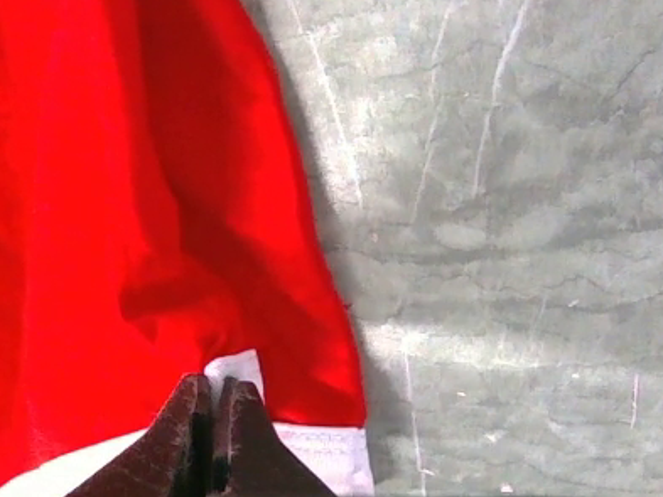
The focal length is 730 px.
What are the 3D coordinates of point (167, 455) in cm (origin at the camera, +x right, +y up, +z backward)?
(-2.2, -2.8, -9.5)

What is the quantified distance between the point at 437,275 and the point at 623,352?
0.126ft

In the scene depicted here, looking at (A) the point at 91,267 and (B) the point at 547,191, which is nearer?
(B) the point at 547,191

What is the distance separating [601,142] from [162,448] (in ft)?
0.297

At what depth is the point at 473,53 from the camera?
5.28 inches

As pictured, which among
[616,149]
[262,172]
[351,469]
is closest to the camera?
[616,149]

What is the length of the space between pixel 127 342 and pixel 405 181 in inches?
3.18

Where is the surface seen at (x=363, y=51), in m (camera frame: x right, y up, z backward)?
(0.005, 0.036, -0.141)

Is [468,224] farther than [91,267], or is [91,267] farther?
[91,267]

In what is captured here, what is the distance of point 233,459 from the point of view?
0.094m

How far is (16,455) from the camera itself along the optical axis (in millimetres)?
211

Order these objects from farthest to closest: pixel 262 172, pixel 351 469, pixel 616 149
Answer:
pixel 351 469
pixel 262 172
pixel 616 149

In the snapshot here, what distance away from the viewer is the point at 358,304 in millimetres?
164

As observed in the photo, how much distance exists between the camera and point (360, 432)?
173 millimetres

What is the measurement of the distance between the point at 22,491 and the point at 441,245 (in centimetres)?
16.0

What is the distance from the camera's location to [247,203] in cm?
15.8

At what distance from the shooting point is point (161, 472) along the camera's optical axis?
0.291 feet

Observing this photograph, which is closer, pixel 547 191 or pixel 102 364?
pixel 547 191

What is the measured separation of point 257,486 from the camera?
0.086 m

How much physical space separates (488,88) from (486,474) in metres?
0.088

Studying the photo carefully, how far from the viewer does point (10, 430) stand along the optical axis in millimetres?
206

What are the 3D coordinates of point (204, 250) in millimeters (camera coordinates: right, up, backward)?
(-29, -1, -162)

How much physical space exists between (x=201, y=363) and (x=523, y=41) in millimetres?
92
